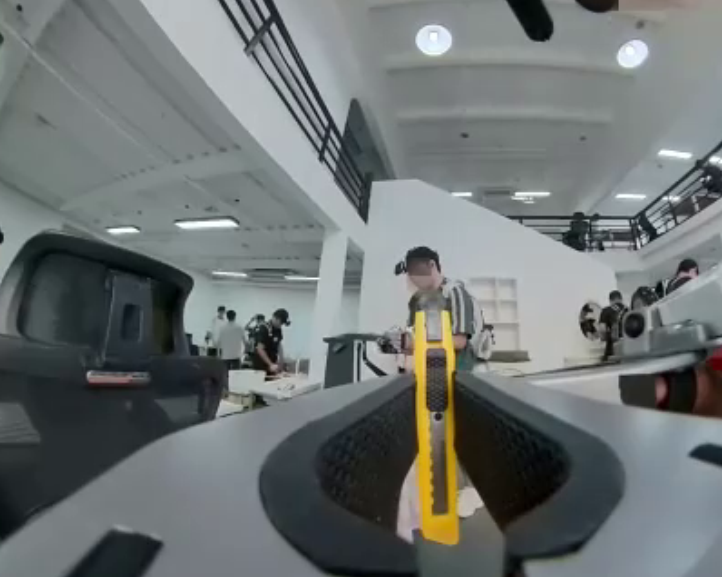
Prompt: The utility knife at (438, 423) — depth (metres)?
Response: 0.11 metres or so.

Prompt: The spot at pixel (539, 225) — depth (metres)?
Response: The depth is 4.88 metres.

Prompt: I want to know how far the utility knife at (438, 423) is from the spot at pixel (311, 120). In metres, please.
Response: Close to 3.36 metres.

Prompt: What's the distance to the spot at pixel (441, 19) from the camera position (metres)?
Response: 2.74 metres.

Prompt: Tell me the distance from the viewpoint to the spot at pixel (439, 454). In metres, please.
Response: Looks like 0.10 metres.

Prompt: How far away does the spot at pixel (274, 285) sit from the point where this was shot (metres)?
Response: Roughly 5.22 metres.

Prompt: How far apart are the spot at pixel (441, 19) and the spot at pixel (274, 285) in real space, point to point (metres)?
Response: I get 5.29 metres.

